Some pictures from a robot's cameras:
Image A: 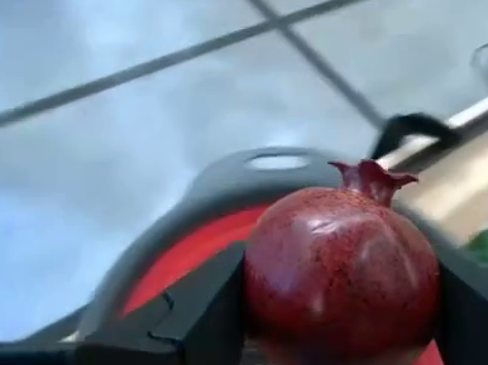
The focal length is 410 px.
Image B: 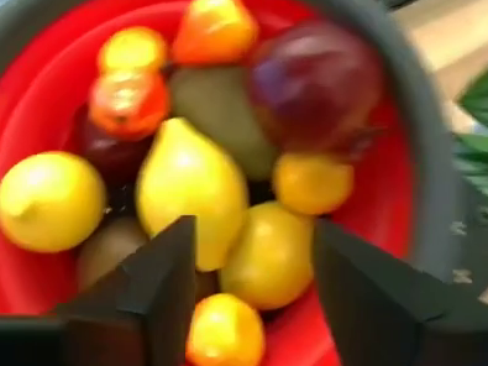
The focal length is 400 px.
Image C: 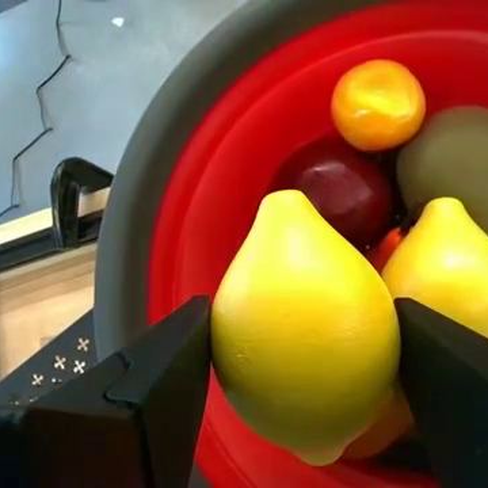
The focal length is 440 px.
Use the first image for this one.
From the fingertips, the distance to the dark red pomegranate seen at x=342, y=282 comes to 2.7 cm.
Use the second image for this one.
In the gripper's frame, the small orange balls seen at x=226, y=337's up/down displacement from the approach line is 5.3 cm down.
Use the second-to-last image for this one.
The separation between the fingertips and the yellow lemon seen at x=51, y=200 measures 9.0 cm.
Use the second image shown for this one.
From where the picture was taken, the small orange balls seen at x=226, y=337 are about 14.8 cm away.
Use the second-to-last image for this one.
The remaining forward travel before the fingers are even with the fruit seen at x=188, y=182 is 4.7 cm.
